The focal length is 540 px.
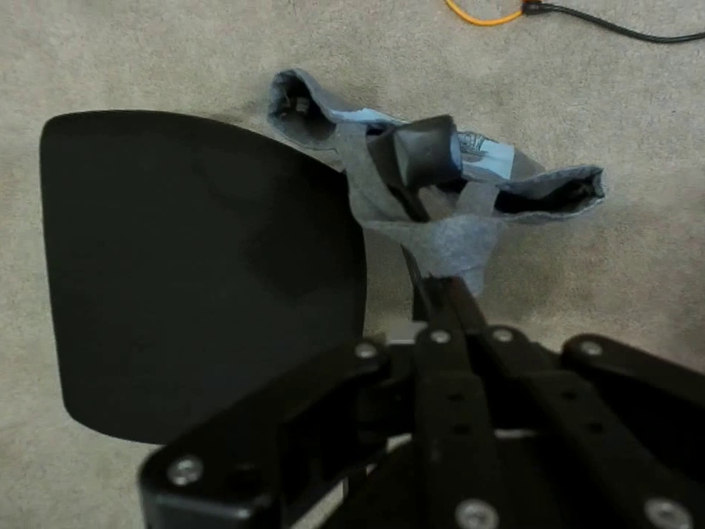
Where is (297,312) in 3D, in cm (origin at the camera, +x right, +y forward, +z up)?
(-7.1, 68.9, -6.2)

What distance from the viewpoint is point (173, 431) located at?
29.25 inches

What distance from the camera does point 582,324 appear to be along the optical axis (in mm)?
1099

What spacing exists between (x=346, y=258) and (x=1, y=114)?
3.205 ft

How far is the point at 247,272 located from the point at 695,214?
2.789 feet

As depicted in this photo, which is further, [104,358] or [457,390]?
[104,358]

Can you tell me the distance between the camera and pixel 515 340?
0.126m

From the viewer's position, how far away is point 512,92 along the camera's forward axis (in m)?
1.015

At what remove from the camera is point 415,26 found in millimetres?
1014

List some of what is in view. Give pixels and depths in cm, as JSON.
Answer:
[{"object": "black seat", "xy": [197, 271], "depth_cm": 68.6}]

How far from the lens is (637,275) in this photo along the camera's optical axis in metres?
1.059

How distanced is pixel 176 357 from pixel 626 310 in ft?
2.823

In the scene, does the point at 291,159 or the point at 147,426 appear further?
the point at 147,426

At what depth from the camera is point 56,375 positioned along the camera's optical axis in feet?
4.349

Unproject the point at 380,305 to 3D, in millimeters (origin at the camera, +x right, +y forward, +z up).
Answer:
(59, 1159, -88)

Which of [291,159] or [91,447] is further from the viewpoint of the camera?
[91,447]

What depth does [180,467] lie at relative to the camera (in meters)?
0.090

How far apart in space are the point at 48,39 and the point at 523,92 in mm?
976
